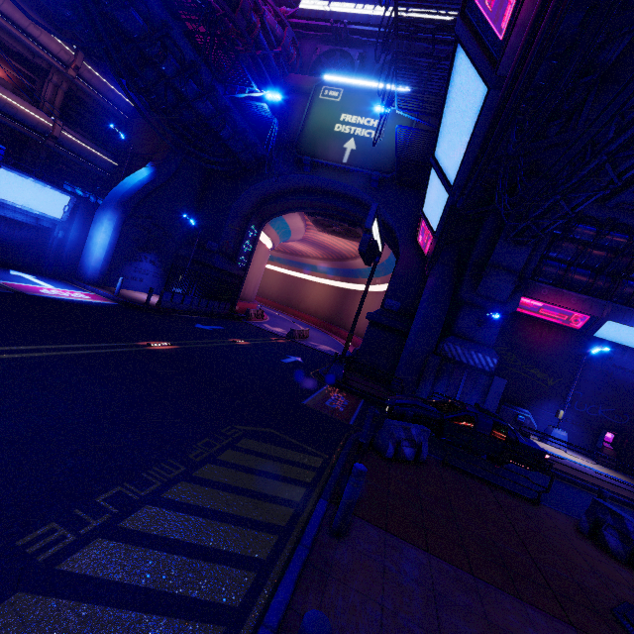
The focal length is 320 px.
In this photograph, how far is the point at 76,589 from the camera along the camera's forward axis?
3.06 meters

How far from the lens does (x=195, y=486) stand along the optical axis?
5.05 meters

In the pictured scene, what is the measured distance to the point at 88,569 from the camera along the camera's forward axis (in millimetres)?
3287

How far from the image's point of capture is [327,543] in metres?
4.54

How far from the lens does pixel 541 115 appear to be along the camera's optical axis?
620 cm

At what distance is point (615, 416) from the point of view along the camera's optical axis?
18.5 metres

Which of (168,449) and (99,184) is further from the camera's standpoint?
(99,184)

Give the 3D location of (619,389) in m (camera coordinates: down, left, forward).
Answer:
(4.26, -17.69, 18.53)

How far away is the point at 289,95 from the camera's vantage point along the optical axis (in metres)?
23.6

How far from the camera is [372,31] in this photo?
23391 millimetres

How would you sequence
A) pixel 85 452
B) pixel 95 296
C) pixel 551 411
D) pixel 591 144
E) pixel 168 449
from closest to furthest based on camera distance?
pixel 85 452 → pixel 168 449 → pixel 591 144 → pixel 95 296 → pixel 551 411

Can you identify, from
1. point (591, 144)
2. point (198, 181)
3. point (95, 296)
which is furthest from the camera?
point (198, 181)

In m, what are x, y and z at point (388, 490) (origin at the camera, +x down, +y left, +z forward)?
(3.64, -1.51, 6.64)

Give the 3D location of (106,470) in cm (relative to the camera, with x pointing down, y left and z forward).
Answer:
(229, 315, 475)

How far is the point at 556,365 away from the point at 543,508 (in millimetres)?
13922

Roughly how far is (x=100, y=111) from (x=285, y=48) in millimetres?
14511

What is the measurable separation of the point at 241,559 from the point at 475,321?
17.3 m

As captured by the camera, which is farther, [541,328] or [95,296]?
[541,328]

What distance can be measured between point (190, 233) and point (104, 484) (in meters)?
23.5

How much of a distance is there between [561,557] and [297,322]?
146ft

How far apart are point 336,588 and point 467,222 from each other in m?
20.9

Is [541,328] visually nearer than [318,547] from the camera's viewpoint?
No

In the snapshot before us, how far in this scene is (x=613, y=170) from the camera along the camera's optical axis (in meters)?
8.95
